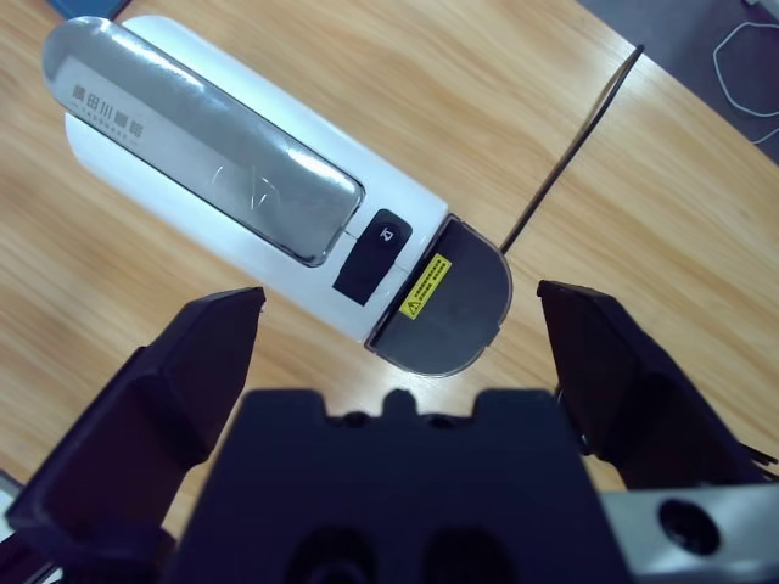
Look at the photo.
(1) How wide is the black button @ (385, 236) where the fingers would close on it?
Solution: ~21 mm
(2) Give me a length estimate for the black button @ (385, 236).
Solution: ~47 mm
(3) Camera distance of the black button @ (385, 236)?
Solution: ~179 mm
